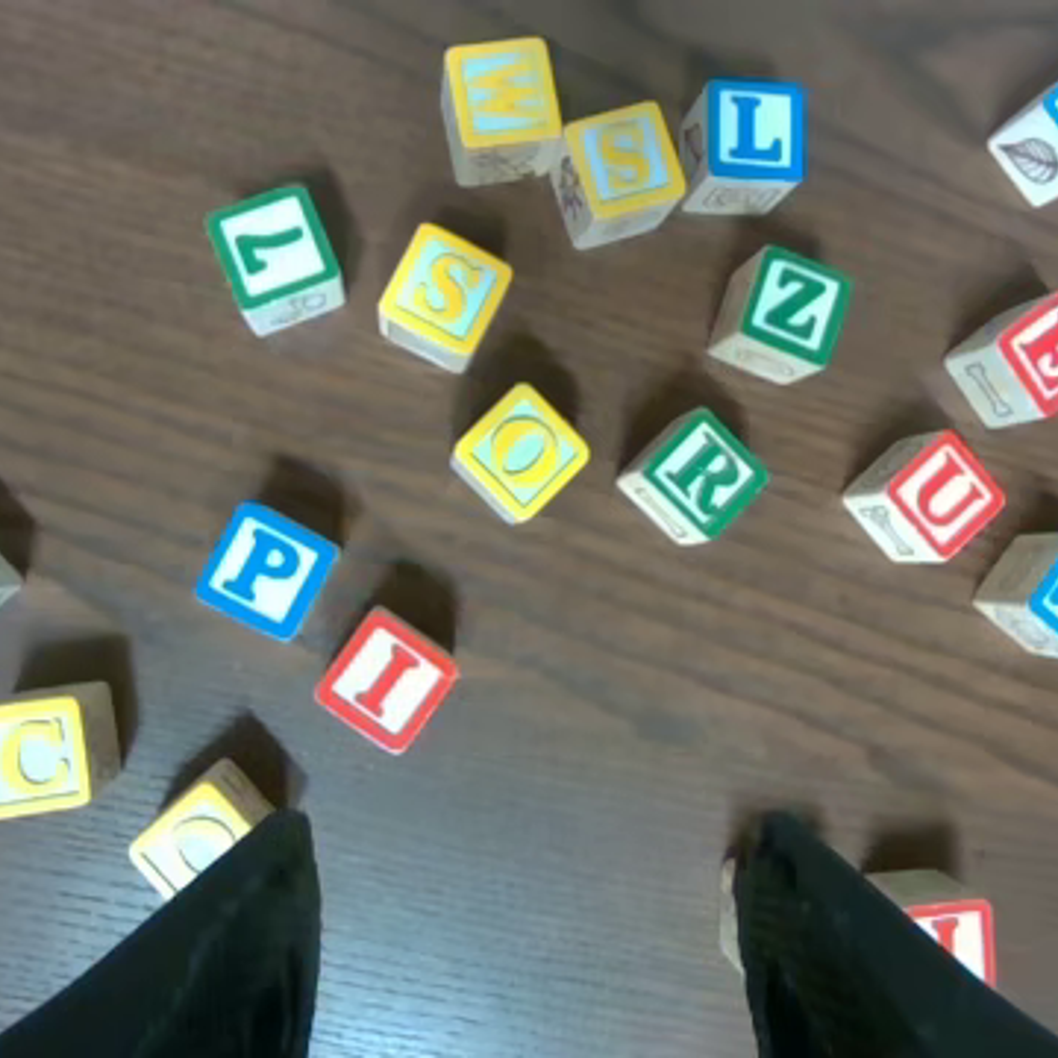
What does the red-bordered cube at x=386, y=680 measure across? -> roughly 30 mm
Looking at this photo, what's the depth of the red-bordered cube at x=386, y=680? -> roughly 267 mm
